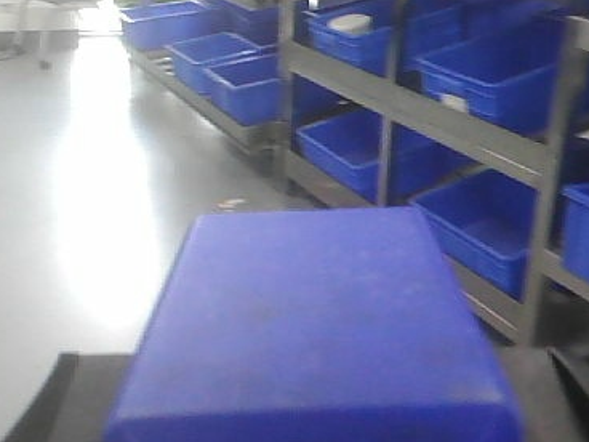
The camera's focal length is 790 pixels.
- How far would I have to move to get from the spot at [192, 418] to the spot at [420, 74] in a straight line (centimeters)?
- 209.7 cm
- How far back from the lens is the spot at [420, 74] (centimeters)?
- 210.7 cm
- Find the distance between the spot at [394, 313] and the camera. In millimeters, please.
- 95 mm
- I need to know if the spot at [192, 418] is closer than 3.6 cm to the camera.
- no
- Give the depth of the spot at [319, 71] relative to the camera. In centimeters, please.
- 238.2 cm
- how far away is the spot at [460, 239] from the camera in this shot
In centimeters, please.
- 194.2 cm
